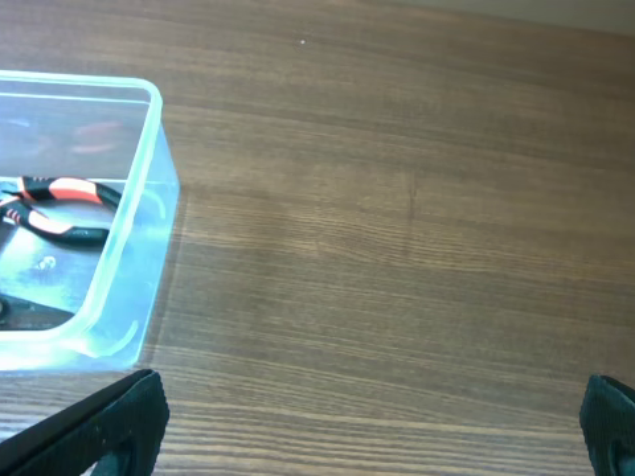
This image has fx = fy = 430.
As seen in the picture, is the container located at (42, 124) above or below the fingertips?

above

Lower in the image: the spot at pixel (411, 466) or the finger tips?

the spot at pixel (411, 466)

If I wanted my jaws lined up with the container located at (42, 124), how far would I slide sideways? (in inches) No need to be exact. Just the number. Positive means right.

-10

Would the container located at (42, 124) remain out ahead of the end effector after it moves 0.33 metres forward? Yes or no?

no

